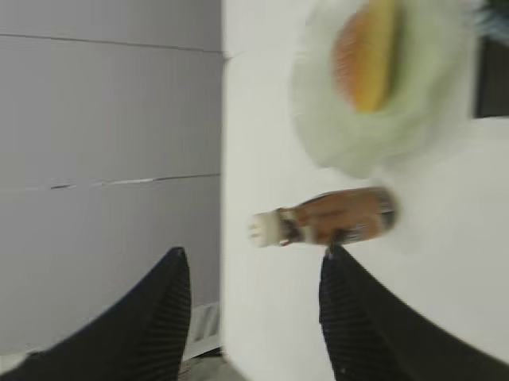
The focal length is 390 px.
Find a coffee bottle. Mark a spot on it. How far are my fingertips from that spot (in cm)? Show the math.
Where the fingertips would meet: at (252, 257), depth ≈ 12.1 cm
Coffee bottle: at (334, 223), depth ≈ 39.1 cm
Forward = object depth - fingertip depth = 39.1 - 12.1 = 27.0 cm
Right of the fingertips ≈ 8.0 cm
Down from the fingertips ≈ 2.2 cm
Total distance = √(forward² + right² + down²) = √(27.0² + 8.0² + 2.2²) = 28.2 cm
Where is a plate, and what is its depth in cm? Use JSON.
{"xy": [374, 119], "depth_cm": 43.5}
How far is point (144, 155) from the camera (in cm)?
122.1
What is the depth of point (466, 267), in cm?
35.8
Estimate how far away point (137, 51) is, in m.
1.118
